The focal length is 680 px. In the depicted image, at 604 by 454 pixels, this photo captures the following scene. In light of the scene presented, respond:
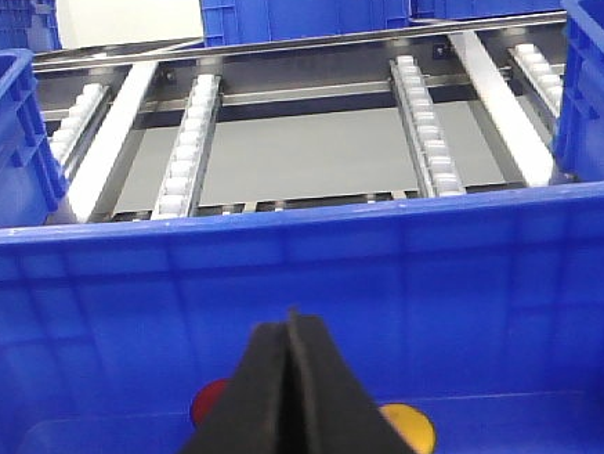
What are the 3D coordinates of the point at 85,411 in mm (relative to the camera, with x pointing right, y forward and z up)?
(-154, 490, -131)

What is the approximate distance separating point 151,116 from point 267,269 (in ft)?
2.129

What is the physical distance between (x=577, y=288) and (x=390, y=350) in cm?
12.1

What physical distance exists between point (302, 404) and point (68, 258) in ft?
1.153

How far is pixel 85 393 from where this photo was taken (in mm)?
480

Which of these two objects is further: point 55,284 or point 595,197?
point 55,284

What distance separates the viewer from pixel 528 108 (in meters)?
0.930

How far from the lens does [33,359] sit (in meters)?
0.460

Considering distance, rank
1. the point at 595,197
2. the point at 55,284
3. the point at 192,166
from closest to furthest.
the point at 595,197, the point at 55,284, the point at 192,166

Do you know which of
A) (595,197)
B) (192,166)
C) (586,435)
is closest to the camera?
(595,197)

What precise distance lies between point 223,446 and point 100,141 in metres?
0.815

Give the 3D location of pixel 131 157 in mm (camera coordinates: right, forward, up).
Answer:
(-220, 871, 90)

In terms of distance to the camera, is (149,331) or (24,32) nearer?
(149,331)

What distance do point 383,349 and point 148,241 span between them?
0.555ft

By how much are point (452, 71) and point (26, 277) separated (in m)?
0.780

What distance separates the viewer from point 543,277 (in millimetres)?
422

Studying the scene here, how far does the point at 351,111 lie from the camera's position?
3.541 ft

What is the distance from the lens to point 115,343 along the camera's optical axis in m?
0.453

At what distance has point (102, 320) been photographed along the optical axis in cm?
44.1

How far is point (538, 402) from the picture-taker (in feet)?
1.562

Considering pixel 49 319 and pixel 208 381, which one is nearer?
pixel 49 319

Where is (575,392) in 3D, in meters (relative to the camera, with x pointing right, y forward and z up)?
(0.184, 0.479, -0.111)

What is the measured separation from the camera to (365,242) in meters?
0.404
